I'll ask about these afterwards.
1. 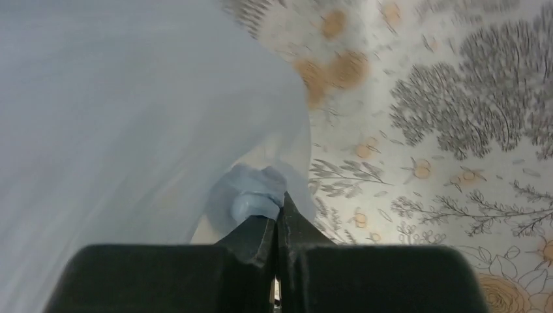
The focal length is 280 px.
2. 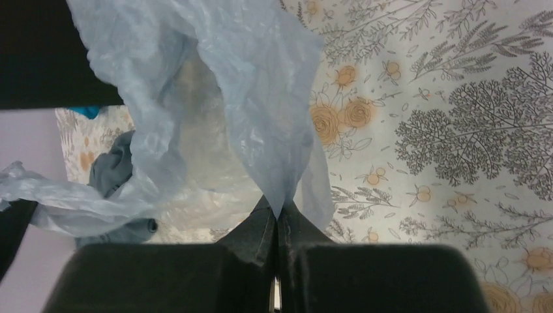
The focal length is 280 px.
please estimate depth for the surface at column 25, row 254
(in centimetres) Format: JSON {"value_cm": 67.9}
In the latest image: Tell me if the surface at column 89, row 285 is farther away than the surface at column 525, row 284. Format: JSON {"value": false}
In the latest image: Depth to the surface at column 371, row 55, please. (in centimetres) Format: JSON {"value_cm": 26.3}
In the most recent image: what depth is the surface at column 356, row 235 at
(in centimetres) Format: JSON {"value_cm": 29.8}
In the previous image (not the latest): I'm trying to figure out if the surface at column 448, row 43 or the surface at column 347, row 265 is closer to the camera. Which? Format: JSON {"value": "surface at column 347, row 265"}
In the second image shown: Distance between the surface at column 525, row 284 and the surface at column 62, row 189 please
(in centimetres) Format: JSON {"value_cm": 38.0}
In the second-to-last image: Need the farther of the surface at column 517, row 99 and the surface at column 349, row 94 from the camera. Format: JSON {"value": "surface at column 349, row 94"}
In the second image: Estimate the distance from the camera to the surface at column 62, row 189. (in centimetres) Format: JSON {"value_cm": 22.5}
